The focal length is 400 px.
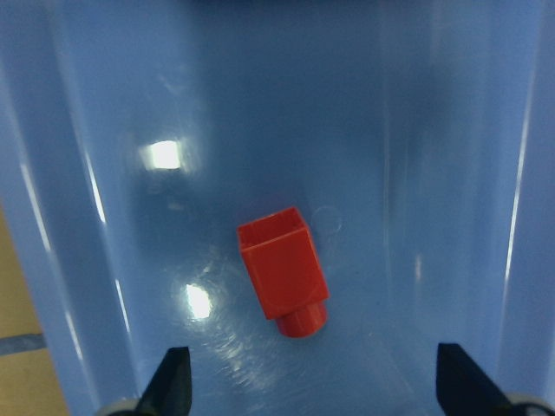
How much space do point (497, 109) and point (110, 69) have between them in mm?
184

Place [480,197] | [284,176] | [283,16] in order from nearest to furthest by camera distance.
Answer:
[283,16], [284,176], [480,197]

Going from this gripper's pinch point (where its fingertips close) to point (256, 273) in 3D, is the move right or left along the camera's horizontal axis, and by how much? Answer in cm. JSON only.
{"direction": "left", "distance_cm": 2.3}

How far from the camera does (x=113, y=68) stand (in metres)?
0.167

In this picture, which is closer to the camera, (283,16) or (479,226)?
(283,16)

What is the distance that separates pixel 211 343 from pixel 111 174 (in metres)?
0.103

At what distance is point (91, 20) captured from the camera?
160 mm

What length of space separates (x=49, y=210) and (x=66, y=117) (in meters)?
0.039

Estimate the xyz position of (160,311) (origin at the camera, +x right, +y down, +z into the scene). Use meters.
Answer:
(-0.061, 0.052, 0.207)

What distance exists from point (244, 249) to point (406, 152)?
96mm

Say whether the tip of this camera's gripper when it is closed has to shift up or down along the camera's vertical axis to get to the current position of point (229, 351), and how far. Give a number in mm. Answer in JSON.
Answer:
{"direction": "down", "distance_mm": 21}

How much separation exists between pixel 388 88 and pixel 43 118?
14.9cm

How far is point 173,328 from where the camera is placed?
0.211m

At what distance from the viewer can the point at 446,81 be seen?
193 mm

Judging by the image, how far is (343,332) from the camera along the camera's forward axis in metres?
0.230

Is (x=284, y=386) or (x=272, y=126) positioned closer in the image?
(x=272, y=126)

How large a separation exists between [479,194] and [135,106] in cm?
17.9

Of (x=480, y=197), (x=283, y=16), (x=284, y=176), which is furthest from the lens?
(x=480, y=197)

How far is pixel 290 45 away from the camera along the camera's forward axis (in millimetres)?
176

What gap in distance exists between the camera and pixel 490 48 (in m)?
0.191

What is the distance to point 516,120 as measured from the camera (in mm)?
206

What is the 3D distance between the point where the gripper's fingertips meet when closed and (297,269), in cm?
3.6

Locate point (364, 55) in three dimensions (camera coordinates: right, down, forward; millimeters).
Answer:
(39, -70, 183)

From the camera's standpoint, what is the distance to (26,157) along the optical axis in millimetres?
152

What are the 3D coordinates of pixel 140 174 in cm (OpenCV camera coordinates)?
(-6.3, -1.6, 18.4)

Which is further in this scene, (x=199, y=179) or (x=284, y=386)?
(x=284, y=386)

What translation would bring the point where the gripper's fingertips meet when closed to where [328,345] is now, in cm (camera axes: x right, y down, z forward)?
(1.5, 2.1, 7.1)
